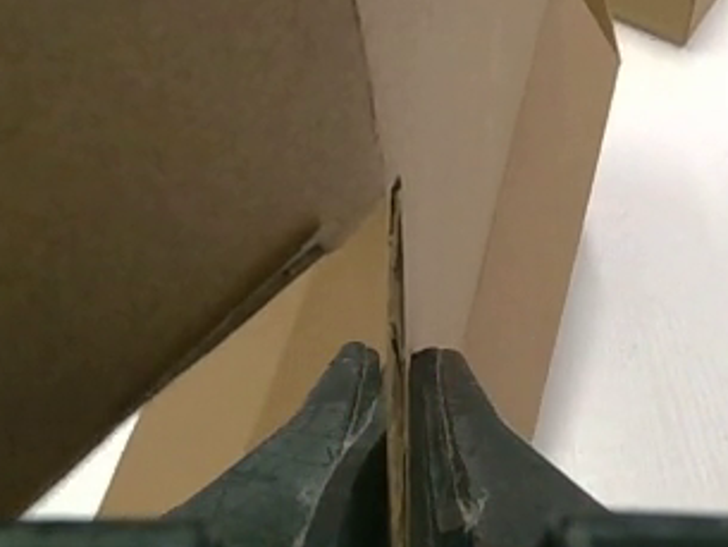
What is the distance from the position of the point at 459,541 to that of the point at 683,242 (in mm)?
442

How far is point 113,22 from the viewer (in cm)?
8.9

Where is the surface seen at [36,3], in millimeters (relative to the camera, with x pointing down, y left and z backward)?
(-23, 28, -82)

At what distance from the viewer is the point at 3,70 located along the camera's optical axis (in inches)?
3.23

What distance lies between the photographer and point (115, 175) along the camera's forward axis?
0.097 metres

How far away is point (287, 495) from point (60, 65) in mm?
44

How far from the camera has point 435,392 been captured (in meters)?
0.118

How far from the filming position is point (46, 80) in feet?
0.281

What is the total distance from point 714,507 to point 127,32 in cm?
39.5

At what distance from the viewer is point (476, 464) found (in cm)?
9.3

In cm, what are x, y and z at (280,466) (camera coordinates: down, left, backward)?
(1.9, 0.8, -9.4)

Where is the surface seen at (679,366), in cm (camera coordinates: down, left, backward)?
(4.6, -15.4, -45.2)

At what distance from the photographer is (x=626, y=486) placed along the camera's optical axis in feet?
1.397

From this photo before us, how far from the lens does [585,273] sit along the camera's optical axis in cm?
48.1

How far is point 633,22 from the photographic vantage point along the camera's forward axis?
0.558 meters

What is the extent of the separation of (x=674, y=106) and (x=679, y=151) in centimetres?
3.2

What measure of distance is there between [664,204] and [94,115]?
0.447 m
